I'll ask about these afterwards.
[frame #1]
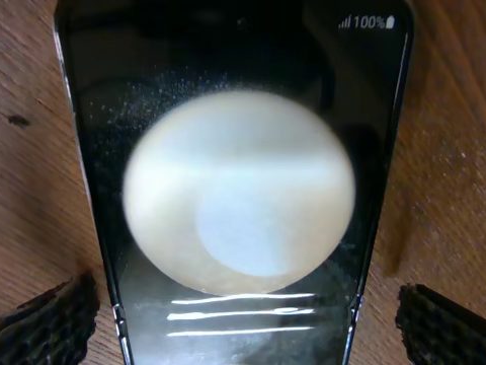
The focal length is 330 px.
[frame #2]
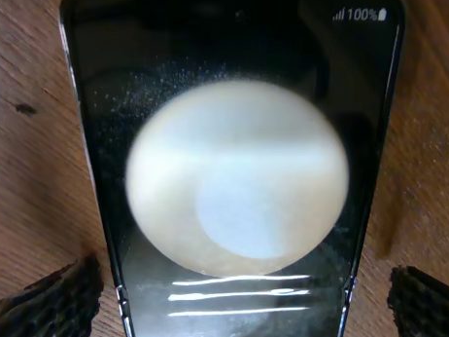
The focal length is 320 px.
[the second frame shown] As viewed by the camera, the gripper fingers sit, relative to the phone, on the right.
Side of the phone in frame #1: left.
